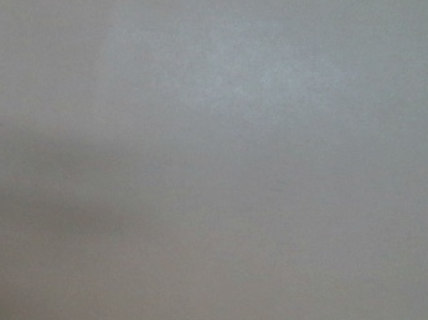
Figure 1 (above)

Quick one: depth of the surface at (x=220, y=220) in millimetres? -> Roughly 615 mm
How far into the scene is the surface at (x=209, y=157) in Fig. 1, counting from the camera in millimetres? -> Roughly 603 mm
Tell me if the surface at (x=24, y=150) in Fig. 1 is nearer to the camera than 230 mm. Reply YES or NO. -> NO
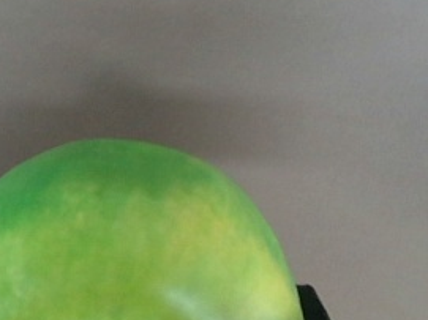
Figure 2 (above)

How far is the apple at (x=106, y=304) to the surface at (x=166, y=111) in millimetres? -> Roughly 194 mm
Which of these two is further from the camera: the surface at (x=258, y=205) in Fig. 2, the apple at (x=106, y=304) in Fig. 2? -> The surface at (x=258, y=205) in Fig. 2
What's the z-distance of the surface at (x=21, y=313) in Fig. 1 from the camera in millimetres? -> Roughly 597 mm
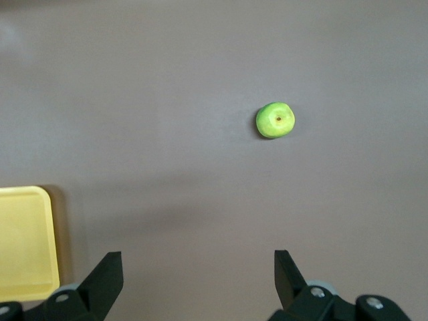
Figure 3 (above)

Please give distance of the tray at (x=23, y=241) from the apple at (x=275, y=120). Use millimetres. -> Roughly 643 mm
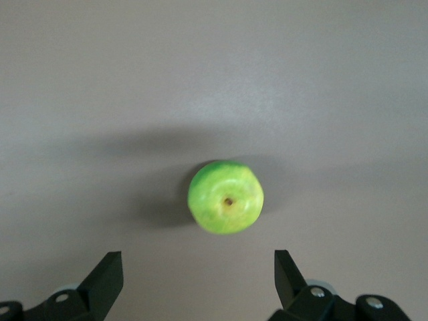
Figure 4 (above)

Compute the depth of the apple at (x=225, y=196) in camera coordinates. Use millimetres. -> Roughly 267 mm
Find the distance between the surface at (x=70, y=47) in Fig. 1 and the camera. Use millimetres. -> Roughly 565 mm
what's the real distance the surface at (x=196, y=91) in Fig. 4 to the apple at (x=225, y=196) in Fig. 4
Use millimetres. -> Roughly 133 mm
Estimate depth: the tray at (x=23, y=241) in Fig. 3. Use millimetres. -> Roughly 602 mm
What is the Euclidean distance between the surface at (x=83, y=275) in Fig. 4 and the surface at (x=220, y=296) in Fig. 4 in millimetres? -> Roughly 182 mm
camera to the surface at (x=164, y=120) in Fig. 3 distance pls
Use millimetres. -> Roughly 604 mm
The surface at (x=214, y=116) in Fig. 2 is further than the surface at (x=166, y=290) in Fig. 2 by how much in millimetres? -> Roughly 186 mm
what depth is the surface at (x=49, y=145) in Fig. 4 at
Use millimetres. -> Roughly 311 mm
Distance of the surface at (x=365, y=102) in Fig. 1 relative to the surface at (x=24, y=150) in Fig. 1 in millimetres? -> Roughly 424 mm
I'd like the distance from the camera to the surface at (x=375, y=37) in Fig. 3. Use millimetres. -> Roughly 609 mm
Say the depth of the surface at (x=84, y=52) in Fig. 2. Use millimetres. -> Roughly 285 mm
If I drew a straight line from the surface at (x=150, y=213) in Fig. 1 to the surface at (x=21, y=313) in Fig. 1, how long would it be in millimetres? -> Roughly 217 mm
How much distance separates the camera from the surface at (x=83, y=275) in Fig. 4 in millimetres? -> Roughly 334 mm
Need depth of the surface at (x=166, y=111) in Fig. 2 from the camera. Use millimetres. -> Roughly 295 mm
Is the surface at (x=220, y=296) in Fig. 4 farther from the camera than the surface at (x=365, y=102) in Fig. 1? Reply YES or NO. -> NO
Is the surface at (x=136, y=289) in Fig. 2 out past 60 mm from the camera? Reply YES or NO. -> YES
